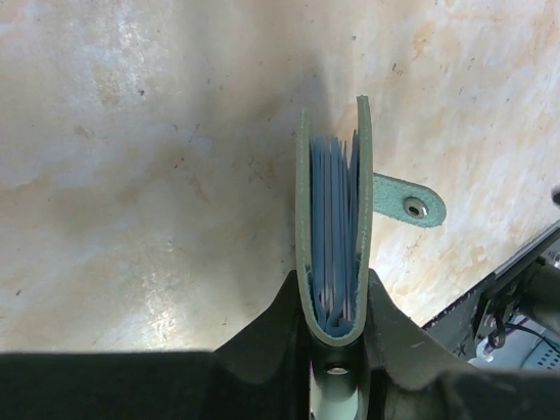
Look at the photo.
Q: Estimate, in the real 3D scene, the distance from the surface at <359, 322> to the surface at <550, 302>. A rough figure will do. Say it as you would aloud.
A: Forty-one centimetres.
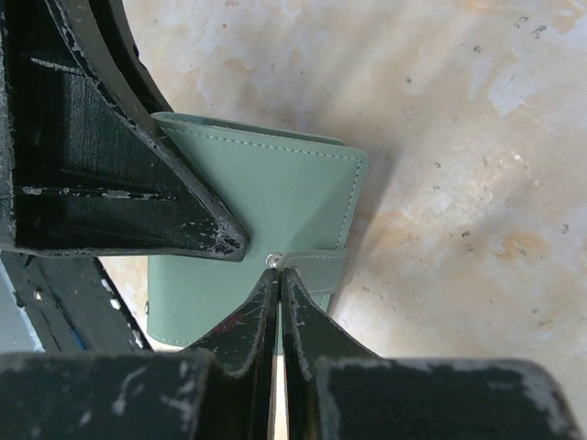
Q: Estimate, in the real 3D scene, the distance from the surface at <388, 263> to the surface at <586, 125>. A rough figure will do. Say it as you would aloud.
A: Eight centimetres.
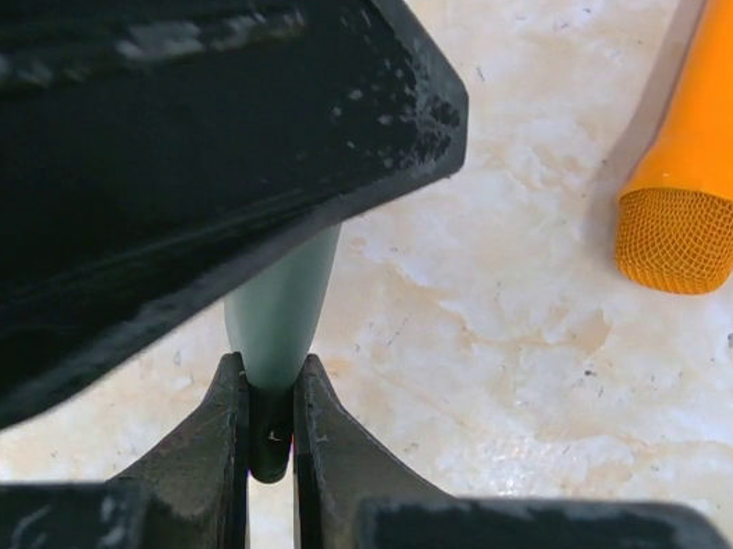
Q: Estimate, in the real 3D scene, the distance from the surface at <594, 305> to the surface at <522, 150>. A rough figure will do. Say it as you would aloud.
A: Eight centimetres.
